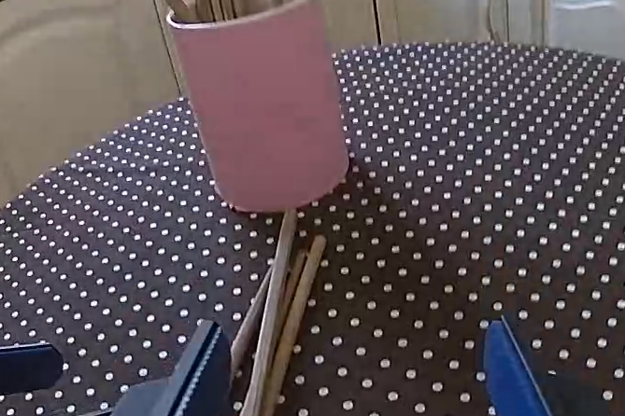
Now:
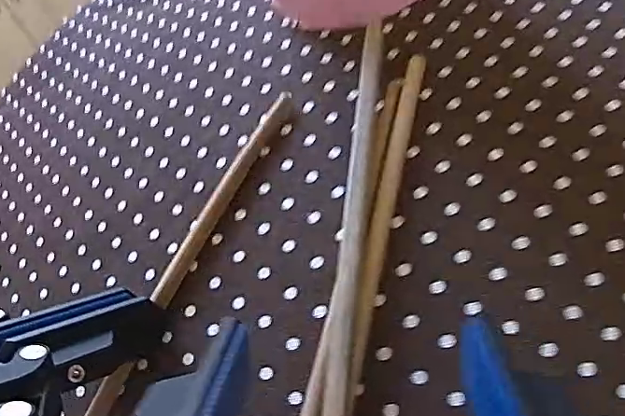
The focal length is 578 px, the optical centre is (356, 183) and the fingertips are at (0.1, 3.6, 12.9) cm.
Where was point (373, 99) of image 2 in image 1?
[285, 265]
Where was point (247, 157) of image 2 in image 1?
[188, 299]
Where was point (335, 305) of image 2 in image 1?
[249, 398]
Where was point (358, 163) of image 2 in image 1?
[270, 309]
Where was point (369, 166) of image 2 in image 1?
[278, 311]
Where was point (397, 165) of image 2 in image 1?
[299, 311]
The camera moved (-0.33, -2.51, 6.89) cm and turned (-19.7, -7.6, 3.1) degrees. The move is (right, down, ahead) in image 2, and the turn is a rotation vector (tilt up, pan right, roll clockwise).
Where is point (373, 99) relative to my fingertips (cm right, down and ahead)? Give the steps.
Same point in image 1: (285, 265)
Lens distortion: small
Without the rotation = (285, 265) rotated by (19.7, 7.6, -3.1) degrees = (362, 66)
Disparity in y = 66 - 99 = -33 px
Pixels from centre = 66 - 183 = -117 px
Depth = (focal length * move down - pixels from centre * move ahead) / disparity = (578 * (-2.51) - (-117) * 6.89) / (-33) = (-1450.78 - (-806.13)) / (-33) = -644.65 / (-33) = 19.5 cm
Right of the camera = (x - centre x) * depth / focal length = (373 - 356) * 19.5 / 578 = 0.6 cm
Down from the camera = (y - centre y) * depth / focal length = (99 - 183) * 19.5 / 578 = -2.8 cm
From the fingertips = (right, down, depth) - fingertips = (0.6, -2.8, 19.5) - (0.1, 3.6, 12.9) = (0.5, -6.4, 6.6) cm
Would closing now pinch that exact spot? no
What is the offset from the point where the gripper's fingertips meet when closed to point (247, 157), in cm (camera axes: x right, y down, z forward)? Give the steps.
Same point in image 1: (188, 299)
Lens distortion: too large to triangulate
Depth by eye ~ 20.4 cm
Right of the camera = (x - centre x) * depth / focal length = (247 - 356) * 20.4 / 578 = -3.8 cm
Down from the camera = (y - centre y) * depth / focal length = (157 - 183) * 20.4 / 578 = -0.9 cm
From the fingertips = (right, down, depth) - fingertips = (-3.8, -0.9, 20.4) - (0.1, 3.6, 12.9) = (-3.9, -4.5, 7.5) cm
Would closing now pinch that exact spot? no
